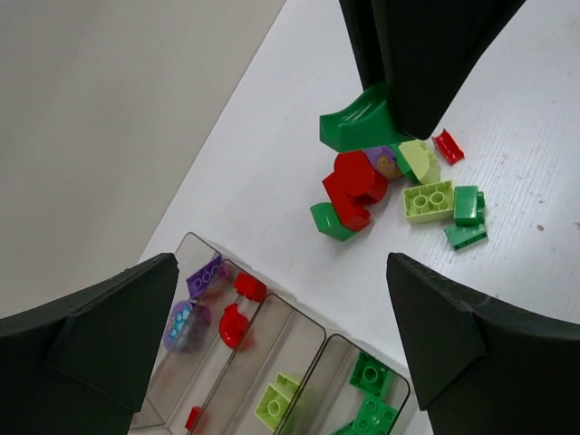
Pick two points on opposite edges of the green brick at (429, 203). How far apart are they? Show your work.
Real size ~ 3.6 cm
Edges: (426, 184), (432, 220)
Apparent size = sqrt((432 - 426)**2 + (220 - 184)**2) = 36 px
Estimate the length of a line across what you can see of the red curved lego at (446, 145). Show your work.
Real size ~ 3.3 cm
Edges: (439, 135), (458, 161)
Apparent size = sqrt((458 - 439)**2 + (161 - 135)**2) = 32 px
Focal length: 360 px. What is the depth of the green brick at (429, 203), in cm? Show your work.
Depth = focal length * real size / apparent size = 360 * 3.6 / 36 = 36.0 cm
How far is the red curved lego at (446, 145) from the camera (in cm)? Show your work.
Depth = focal length * real size / apparent size = 360 * 3.3 / 32 = 37.1 cm
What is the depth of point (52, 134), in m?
0.426
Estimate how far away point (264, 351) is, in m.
0.395
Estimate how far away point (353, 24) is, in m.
0.121
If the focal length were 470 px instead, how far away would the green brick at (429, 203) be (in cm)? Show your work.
Depth = focal length * real size / apparent size = 470 * 3.6 / 36 = 47.0 cm
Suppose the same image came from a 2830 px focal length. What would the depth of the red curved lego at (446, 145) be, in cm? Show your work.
Depth = focal length * real size / apparent size = 2830 * 3.3 / 32 = 291.8 cm
